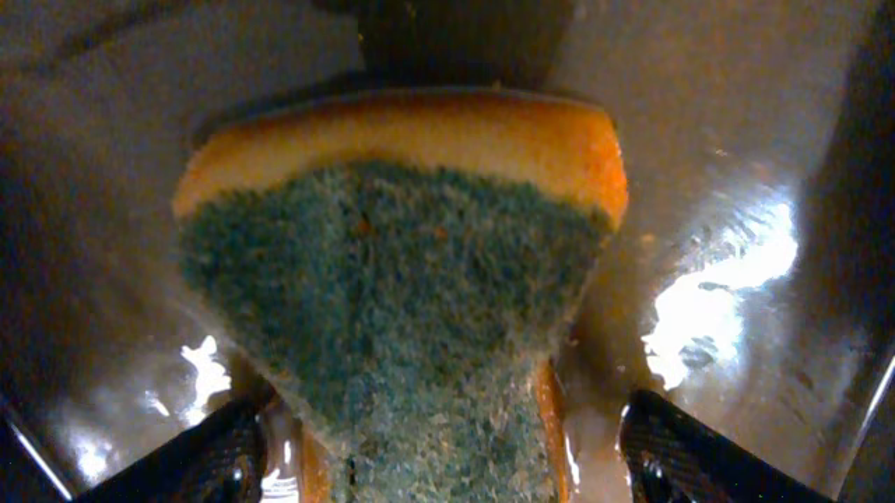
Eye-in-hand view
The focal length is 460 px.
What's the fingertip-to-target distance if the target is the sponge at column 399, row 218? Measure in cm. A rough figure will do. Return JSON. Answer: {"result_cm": 5}
